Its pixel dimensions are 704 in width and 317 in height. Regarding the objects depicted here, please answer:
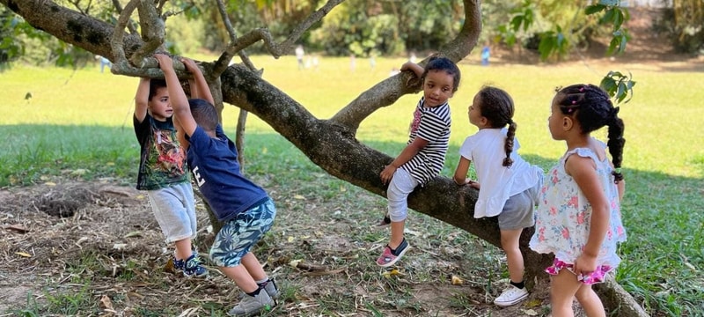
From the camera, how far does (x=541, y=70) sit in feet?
82.6

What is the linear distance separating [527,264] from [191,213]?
1955 millimetres

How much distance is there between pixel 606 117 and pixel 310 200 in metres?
3.36

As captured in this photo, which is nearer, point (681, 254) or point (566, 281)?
point (566, 281)

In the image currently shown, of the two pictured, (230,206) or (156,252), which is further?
(156,252)

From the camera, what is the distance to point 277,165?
23.2ft

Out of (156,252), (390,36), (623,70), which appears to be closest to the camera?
(156,252)

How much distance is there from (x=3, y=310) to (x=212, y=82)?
1.60 metres

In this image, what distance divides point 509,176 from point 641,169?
20.0ft

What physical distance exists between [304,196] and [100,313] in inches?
103

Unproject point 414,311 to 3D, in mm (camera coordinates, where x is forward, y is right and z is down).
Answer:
(3299, 334, 822)

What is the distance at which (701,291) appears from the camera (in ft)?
11.2

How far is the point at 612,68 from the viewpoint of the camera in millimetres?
24844

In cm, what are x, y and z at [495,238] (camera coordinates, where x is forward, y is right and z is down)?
(332, 78, 43)

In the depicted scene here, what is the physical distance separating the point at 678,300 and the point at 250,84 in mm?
2681

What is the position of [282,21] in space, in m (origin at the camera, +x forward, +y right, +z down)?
(31.06, -3.55, -6.94)

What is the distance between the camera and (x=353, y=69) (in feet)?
85.6

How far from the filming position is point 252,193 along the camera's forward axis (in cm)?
309

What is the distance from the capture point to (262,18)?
31422 millimetres

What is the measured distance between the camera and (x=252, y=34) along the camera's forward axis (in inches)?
119

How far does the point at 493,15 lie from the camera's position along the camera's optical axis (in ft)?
83.5

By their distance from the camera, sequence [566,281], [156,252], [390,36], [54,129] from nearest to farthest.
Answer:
[566,281] < [156,252] < [54,129] < [390,36]

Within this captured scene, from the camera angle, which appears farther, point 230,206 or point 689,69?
point 689,69
